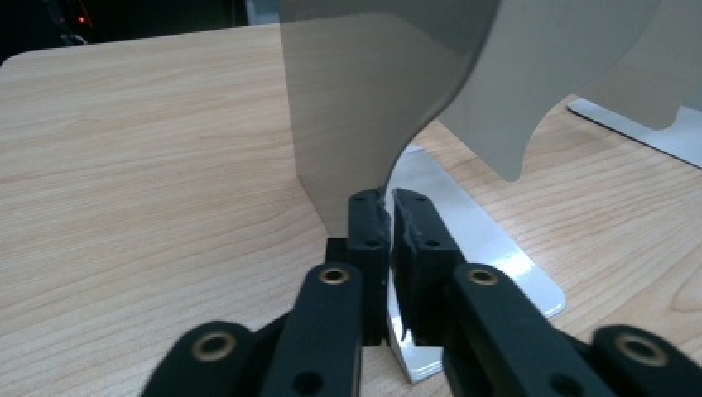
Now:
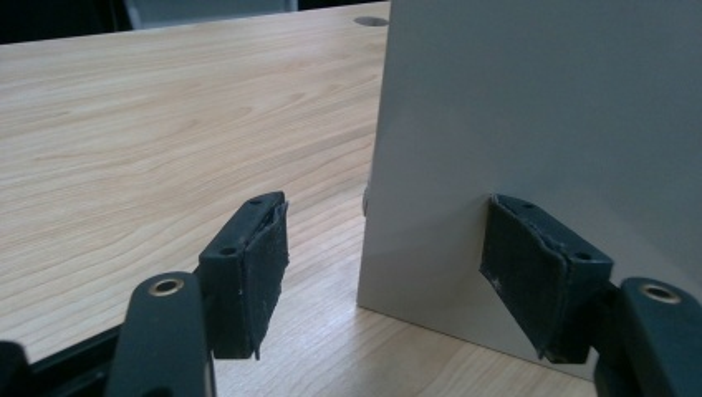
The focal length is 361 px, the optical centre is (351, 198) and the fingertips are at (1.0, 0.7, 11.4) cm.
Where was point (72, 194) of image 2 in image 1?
[231, 171]
